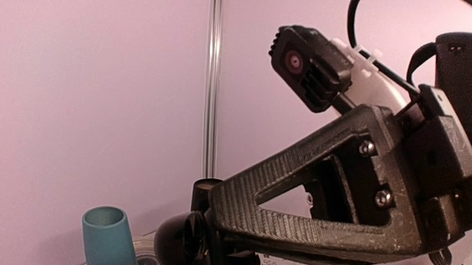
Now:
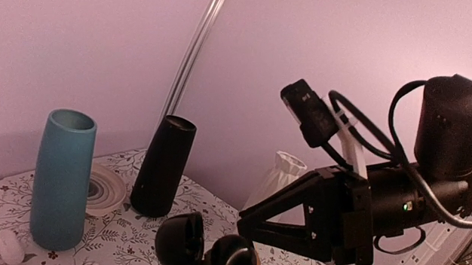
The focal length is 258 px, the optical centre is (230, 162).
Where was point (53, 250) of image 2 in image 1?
out of view
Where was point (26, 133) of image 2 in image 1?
[77, 230]
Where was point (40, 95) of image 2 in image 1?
[79, 195]
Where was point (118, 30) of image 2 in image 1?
[130, 115]
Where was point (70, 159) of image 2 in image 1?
[111, 251]
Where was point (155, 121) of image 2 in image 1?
hidden
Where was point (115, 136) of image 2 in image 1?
[164, 208]
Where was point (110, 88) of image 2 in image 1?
[143, 168]
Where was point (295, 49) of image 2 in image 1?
hidden
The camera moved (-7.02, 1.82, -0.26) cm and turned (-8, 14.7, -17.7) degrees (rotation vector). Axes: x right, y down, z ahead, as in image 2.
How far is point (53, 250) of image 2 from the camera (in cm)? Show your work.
Same point in image 1: out of view, so can't triangulate
Depth by eye ~ 32.9 cm
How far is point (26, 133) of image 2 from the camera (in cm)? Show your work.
Same point in image 1: (77, 230)
Lens distortion: too large to triangulate
Depth by eye ~ 40.9 cm
